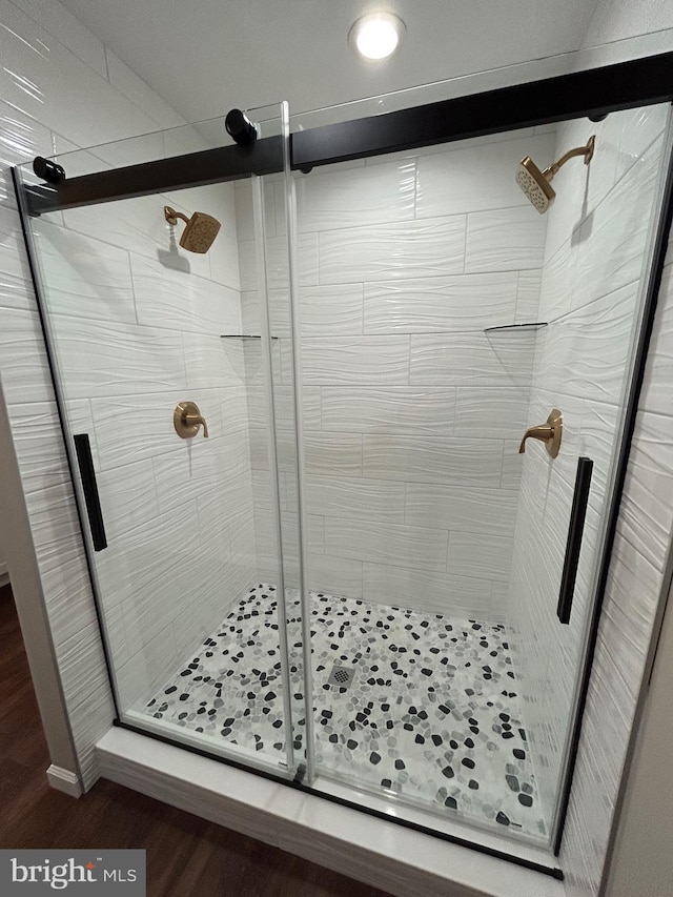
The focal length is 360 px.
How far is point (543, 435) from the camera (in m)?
1.06
